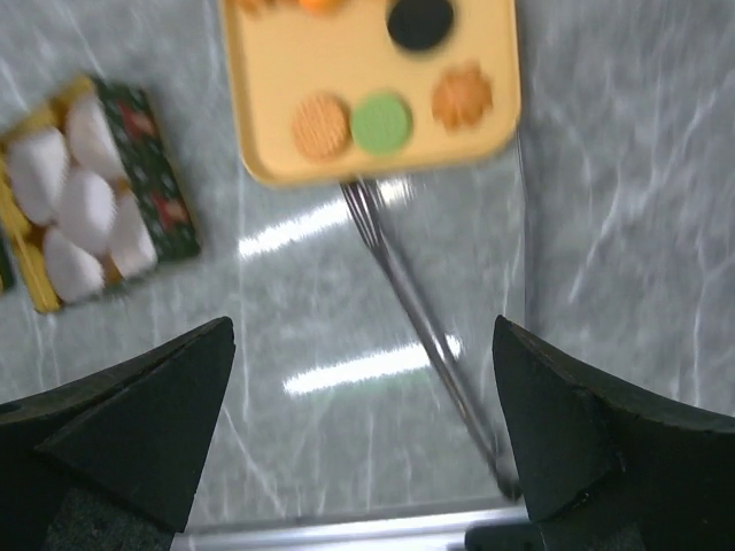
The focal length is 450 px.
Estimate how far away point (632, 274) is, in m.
0.301
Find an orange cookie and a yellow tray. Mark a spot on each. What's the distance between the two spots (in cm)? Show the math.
Orange cookie: at (319, 126), depth: about 34.1 cm
Yellow tray: at (287, 52), depth: about 35.1 cm
Offset across the image: about 6.8 cm
Depth offset = 35.1 - 34.1 = 1.0 cm
Total distance = sqrt(offset across the image^2 + depth offset^2) = sqrt(6.8^2 + 1.0^2) = 6.9 cm
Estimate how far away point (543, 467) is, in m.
0.102
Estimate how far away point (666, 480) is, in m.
0.058
